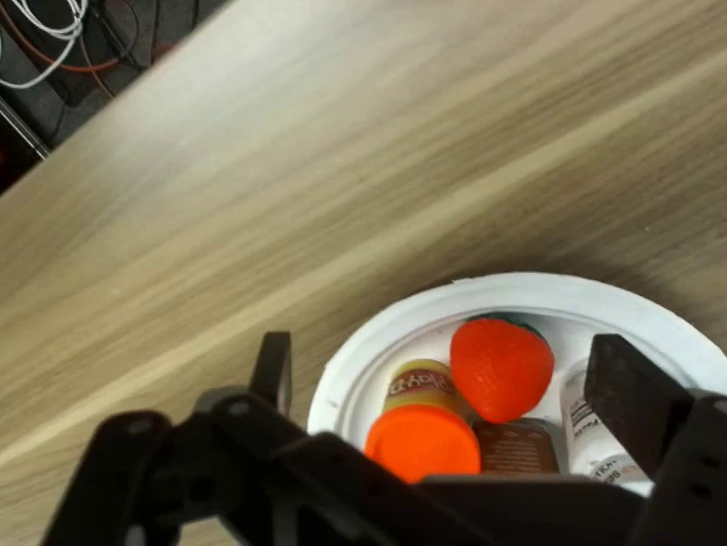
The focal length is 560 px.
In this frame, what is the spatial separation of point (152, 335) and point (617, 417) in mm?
248

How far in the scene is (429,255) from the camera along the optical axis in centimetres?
26.8

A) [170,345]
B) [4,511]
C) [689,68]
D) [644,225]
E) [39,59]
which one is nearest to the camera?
[689,68]

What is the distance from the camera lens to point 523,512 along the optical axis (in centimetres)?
8.9

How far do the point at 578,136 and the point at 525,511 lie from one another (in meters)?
0.19

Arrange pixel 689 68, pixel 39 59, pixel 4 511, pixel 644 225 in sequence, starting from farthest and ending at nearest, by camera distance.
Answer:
pixel 39 59 → pixel 4 511 → pixel 644 225 → pixel 689 68

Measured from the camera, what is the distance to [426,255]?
269 mm

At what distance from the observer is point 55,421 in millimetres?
349

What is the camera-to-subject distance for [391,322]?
0.865ft

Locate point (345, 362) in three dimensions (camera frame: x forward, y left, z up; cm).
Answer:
(27.7, 0.9, -4.5)

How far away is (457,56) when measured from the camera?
0.23 metres

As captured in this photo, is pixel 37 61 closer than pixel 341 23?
No

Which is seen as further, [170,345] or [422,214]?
[170,345]

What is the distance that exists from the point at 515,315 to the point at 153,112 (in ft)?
0.65

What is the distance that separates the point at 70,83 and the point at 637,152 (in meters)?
1.46

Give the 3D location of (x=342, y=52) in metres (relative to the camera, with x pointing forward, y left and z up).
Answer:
(0.237, 0.009, 0.094)

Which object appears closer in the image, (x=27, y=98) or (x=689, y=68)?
(x=689, y=68)

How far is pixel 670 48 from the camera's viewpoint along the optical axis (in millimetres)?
221

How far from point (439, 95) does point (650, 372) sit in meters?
0.15

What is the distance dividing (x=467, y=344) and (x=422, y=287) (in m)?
0.04

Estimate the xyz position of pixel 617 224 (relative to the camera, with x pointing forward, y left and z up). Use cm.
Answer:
(25.1, -11.2, 2.1)

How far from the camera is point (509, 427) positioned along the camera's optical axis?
0.936 feet

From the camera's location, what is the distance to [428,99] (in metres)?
0.24
